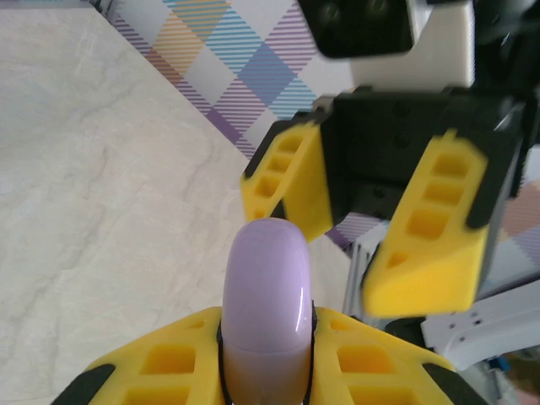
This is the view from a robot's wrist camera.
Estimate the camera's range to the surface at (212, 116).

73.0cm.

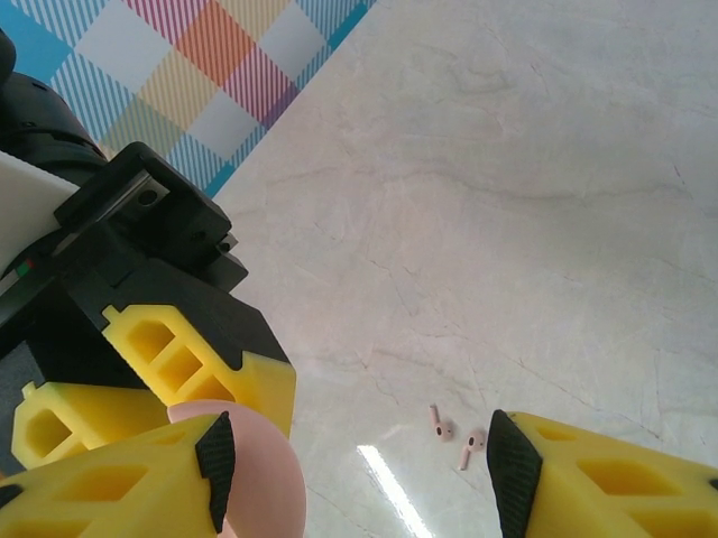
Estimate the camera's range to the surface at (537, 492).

6.9cm.

